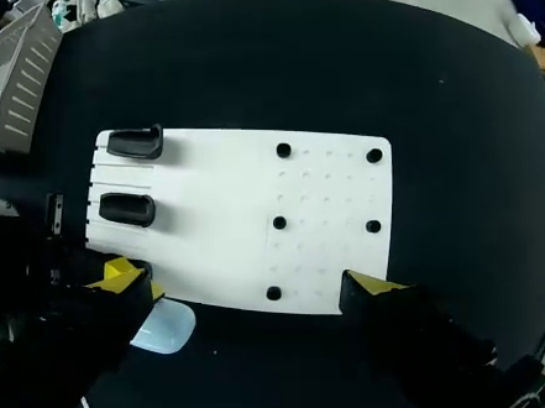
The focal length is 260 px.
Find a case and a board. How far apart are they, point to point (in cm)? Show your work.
Case: pixel (164, 329), depth ≈ 12.3 cm
Board: pixel (321, 189), depth ≈ 21.3 cm
Gap across the image ≈ 13.2 cm
Depth gap = 21.3 - 12.3 = 9.0 cm
Straight-line distance = sqrt(gap across the image^2 + depth gap^2) = sqrt(13.2^2 + 9.0^2) = 16.0 cm
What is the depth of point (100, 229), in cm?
23.7
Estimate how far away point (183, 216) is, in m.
0.226
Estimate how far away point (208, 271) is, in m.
0.216
